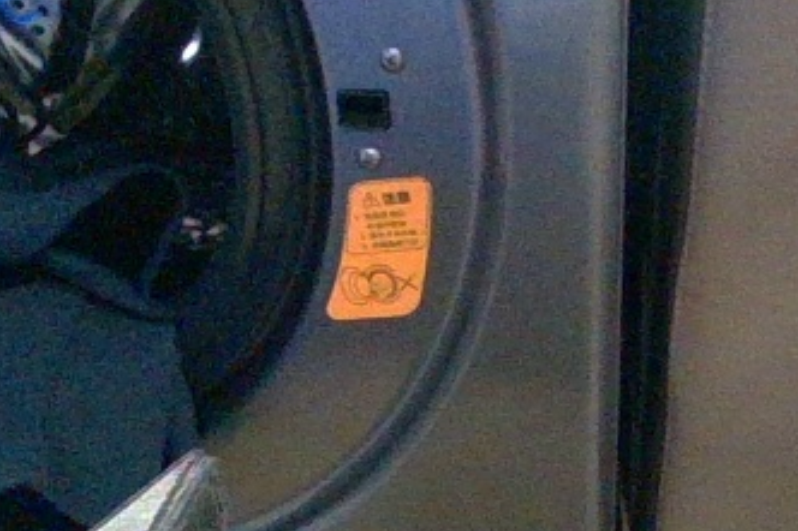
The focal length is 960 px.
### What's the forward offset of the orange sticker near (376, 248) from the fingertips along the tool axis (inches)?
Roughly 9.2 in

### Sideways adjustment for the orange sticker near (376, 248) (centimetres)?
Left: 6.0 cm

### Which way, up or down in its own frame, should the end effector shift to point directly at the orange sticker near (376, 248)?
Down

